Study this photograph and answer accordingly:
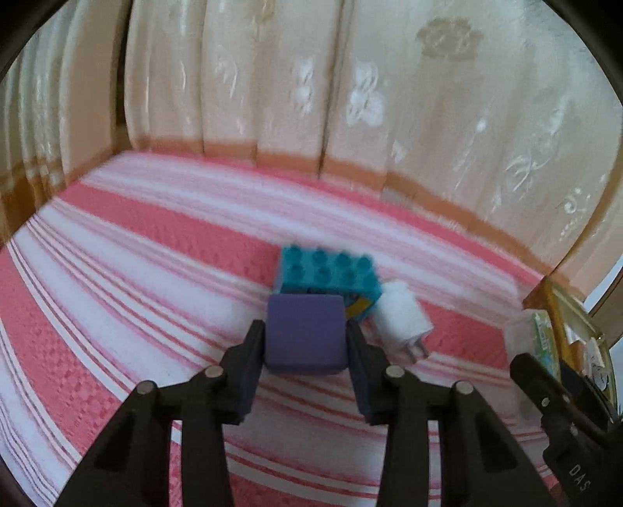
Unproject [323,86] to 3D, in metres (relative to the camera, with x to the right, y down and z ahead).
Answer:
(0.023, -0.215, 0.225)

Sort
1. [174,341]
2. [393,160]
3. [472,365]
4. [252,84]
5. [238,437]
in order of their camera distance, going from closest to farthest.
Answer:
1. [238,437]
2. [174,341]
3. [472,365]
4. [252,84]
5. [393,160]

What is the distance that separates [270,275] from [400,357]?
11.8 cm

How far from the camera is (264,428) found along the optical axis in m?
0.108

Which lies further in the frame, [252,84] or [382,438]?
[252,84]

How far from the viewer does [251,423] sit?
109 mm

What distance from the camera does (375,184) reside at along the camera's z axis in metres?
0.307

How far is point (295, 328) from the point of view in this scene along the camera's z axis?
0.357ft

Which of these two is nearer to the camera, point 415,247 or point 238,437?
point 238,437

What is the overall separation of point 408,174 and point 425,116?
92 millimetres

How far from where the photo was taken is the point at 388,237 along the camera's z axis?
258 millimetres

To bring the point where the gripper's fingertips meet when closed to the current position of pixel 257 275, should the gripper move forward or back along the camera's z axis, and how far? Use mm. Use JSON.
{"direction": "forward", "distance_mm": 56}

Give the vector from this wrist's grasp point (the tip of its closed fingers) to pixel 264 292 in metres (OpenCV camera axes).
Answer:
(-0.030, -0.016, 0.045)

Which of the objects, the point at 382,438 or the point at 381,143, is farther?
the point at 381,143

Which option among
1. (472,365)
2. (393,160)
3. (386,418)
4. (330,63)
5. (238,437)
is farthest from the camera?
(393,160)

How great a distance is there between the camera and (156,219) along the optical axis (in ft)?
0.698

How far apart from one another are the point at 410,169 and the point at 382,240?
13.6 centimetres

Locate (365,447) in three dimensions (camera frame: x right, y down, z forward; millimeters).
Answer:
(35, 105, 107)

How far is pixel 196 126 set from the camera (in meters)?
0.298

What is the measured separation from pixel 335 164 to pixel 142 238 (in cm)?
25.3

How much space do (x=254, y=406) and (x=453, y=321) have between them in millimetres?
183

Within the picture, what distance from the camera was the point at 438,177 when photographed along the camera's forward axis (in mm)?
279

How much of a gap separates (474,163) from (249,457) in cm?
38.0

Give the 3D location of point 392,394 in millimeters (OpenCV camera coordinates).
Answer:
(29, 43, 68)

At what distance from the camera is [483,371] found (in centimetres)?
15.0

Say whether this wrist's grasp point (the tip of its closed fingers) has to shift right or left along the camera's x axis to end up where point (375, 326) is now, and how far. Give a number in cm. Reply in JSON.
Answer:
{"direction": "right", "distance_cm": 5.2}

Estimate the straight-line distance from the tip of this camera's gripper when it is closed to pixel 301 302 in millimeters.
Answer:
22
